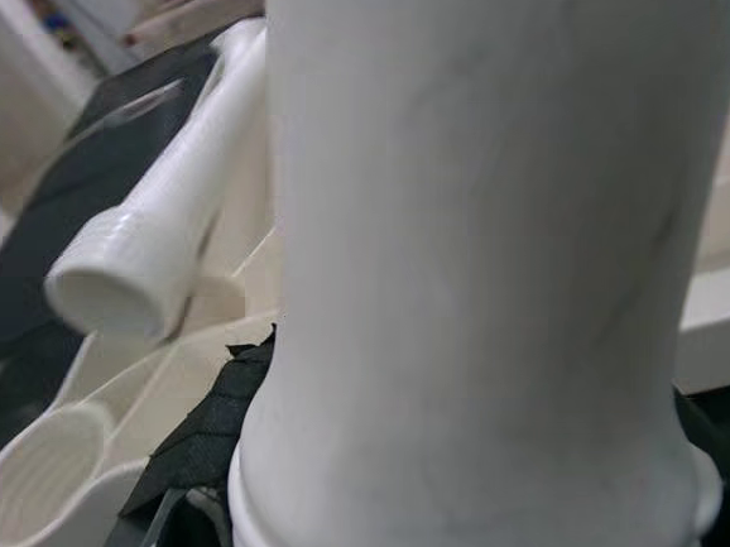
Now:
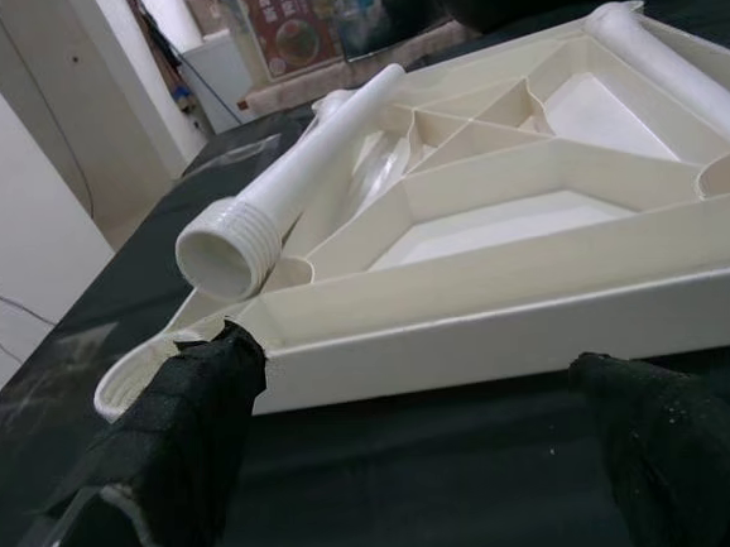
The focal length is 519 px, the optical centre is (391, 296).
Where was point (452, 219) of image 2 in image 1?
hidden
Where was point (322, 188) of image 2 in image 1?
[242, 167]
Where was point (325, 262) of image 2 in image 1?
[260, 275]
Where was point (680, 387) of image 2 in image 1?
on the gripper
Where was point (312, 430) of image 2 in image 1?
hidden
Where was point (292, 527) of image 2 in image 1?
out of view
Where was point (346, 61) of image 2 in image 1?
out of view
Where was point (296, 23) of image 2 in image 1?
out of view
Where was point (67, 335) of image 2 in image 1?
out of view
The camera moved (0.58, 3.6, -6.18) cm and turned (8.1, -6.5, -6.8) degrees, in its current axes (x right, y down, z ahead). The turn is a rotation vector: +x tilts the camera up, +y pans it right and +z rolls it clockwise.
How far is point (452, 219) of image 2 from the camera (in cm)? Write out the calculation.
In image 1: hidden, so can't triangulate
Depth: about 32.8 cm
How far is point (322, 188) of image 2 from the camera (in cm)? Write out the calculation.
In image 1: (242, 167)
Lens distortion: small
Without the rotation = (242, 167) rotated by (-8.1, 6.5, 6.8) degrees = (318, 232)
Disparity in y = 232 - 188 = 44 px
Pixels from centre = 232 - 296 = -64 px
Depth = (focal length * move down - pixels from centre * move ahead) / disparity = (519 * 3.6 - (-64) * (-6.18)) / 44 = (1868.4 - 395.52) / 44 = 1472.88 / 44 = 33.5 cm
